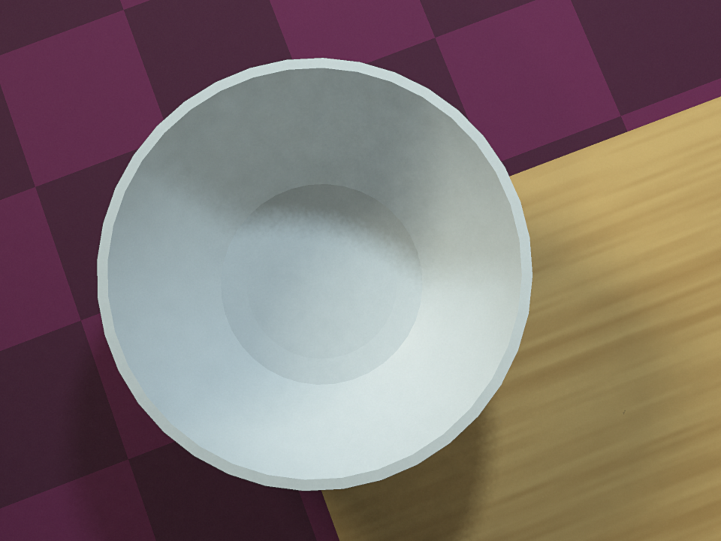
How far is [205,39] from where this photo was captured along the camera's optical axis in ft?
1.03

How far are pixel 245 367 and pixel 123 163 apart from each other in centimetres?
8.2

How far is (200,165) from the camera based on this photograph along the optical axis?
28.4 cm

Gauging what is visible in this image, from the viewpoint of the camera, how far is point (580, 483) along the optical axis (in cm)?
29.3

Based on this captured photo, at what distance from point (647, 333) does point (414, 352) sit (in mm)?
77

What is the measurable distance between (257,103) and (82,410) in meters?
0.12

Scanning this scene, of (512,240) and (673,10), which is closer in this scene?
(512,240)

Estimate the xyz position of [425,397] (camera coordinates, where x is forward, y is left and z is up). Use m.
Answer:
(0.276, -0.020, -0.038)

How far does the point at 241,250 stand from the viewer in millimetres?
300

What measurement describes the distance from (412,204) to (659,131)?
88 millimetres

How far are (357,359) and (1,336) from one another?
0.388 ft

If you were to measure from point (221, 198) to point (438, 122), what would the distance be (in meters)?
0.07

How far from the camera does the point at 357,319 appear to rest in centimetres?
29.7

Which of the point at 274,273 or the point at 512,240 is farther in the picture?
the point at 274,273

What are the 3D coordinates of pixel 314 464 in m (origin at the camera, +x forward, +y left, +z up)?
(0.263, 0.013, -0.056)

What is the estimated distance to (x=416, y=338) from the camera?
29.3cm

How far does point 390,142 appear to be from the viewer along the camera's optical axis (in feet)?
0.94

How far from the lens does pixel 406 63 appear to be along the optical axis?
0.31 metres

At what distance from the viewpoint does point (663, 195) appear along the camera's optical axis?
30.4 cm

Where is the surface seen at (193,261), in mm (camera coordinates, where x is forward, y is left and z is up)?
(292, 53, 3)
